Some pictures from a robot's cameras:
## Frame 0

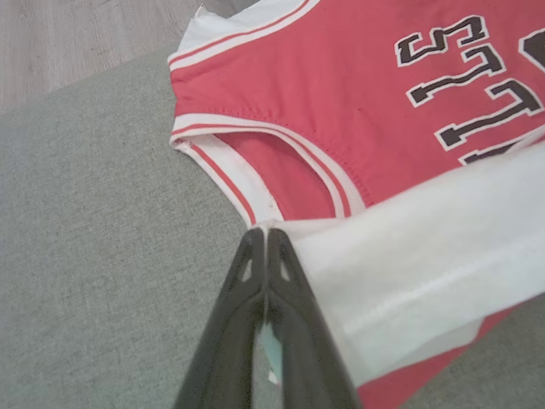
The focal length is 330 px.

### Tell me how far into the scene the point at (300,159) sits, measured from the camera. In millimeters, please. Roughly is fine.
It's 185 mm away.

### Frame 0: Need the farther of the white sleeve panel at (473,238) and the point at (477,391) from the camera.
That's the point at (477,391).

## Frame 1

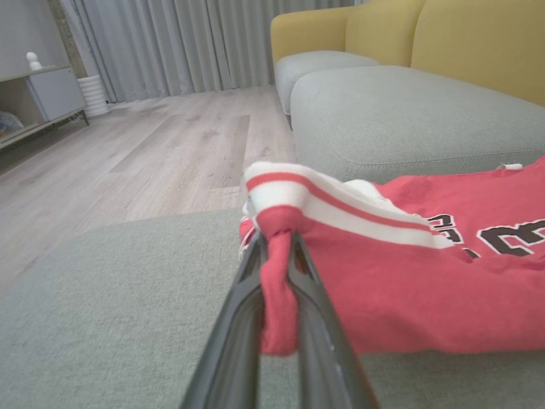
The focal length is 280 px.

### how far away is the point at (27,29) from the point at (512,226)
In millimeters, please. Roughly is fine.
About 3368 mm, straight-line.

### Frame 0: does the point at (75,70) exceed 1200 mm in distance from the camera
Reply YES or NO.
NO

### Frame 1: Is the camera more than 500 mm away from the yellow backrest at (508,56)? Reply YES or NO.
YES

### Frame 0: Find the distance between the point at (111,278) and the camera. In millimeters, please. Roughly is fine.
Roughly 175 mm.

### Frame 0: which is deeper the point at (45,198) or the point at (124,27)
The point at (124,27), by depth.

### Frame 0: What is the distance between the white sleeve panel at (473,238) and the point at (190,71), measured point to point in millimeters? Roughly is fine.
Straight line: 197 mm.

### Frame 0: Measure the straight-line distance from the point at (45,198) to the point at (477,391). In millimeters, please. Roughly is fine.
~257 mm

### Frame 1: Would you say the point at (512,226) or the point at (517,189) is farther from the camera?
The point at (517,189), it's more distant.

